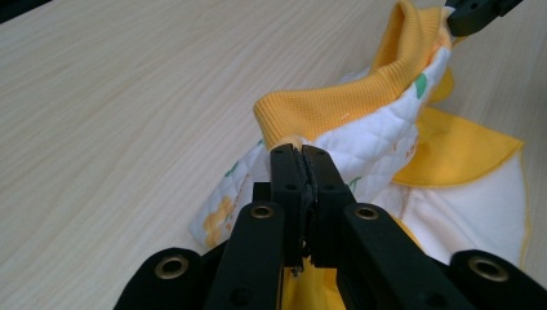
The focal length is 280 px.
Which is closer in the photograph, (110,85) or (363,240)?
(363,240)

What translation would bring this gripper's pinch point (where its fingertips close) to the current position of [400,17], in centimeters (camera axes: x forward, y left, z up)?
(2.7, -5.4, 7.5)

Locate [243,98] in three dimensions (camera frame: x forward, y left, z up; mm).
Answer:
(255, 26, 51)

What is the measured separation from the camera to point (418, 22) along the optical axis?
0.418 ft

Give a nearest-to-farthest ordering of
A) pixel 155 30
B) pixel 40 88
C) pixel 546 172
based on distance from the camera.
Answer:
1. pixel 546 172
2. pixel 40 88
3. pixel 155 30

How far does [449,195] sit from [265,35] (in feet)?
0.773

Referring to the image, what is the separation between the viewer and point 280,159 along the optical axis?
91mm

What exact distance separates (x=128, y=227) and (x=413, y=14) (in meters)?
0.209

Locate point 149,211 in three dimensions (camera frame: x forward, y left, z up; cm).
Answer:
(19.6, 8.7, -4.0)

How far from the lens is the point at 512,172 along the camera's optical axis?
220mm

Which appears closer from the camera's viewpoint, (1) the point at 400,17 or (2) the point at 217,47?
(1) the point at 400,17

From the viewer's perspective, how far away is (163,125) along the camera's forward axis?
0.235 meters

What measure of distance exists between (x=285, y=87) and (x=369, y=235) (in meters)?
0.219

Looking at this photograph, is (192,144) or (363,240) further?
(192,144)

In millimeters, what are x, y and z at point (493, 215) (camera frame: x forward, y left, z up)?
(201, -160, -44)

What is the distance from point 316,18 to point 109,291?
329mm

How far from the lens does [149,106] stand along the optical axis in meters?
0.245

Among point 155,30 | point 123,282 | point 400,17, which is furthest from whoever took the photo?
point 155,30

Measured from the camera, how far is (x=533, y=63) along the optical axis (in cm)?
29.8

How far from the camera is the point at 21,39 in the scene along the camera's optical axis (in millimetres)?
287

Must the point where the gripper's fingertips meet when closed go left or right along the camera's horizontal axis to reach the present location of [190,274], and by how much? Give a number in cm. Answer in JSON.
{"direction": "left", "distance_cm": 2.7}

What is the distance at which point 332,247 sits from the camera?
79mm

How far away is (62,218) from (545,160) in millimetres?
374

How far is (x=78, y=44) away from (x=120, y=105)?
0.345ft

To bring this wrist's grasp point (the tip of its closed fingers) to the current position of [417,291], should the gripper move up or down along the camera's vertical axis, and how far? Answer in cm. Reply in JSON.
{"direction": "down", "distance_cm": 1.7}

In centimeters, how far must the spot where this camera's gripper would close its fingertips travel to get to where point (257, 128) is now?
13.0

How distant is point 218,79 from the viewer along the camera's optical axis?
0.267 meters
